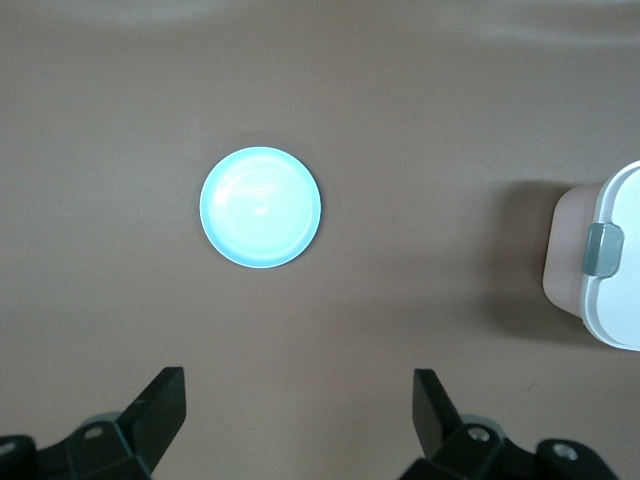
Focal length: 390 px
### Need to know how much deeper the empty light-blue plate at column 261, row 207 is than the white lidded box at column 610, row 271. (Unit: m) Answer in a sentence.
Depth-wise, the empty light-blue plate at column 261, row 207 exceeds the white lidded box at column 610, row 271 by 0.138 m.

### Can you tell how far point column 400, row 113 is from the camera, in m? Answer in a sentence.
Seen from the camera, point column 400, row 113 lies at a depth of 0.603 m.

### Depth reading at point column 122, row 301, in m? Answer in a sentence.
The range from the camera to point column 122, row 301 is 0.621 m.

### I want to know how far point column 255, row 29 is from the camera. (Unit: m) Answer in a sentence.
The distance between the lens and point column 255, row 29 is 0.591 m.

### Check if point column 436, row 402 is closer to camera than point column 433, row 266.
Yes.

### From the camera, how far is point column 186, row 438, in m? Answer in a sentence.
In this image, the depth of point column 186, row 438 is roughly 0.640 m.

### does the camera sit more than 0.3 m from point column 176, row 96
Yes.

